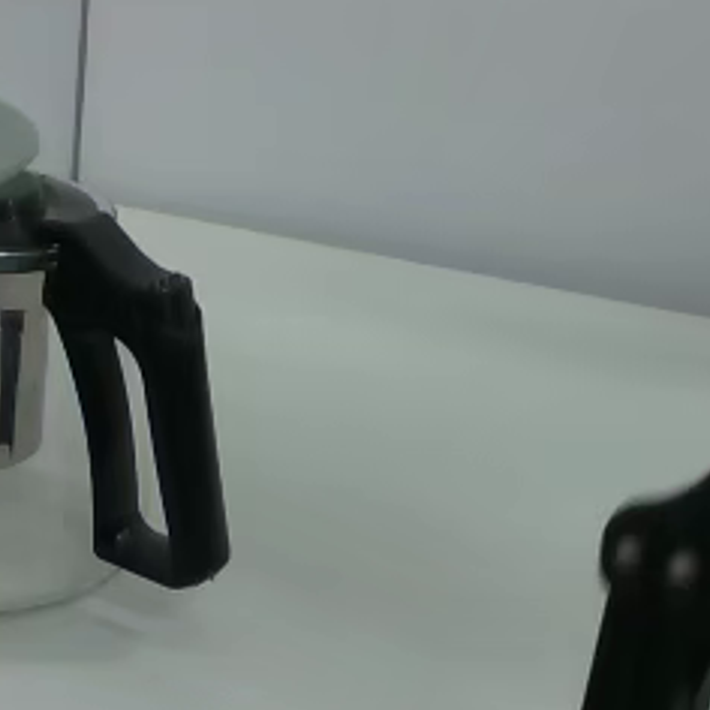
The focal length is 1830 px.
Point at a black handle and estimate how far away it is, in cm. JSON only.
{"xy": [112, 296], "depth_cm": 50.2}
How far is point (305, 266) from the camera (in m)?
0.88
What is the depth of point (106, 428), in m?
0.53
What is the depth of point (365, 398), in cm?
73.6
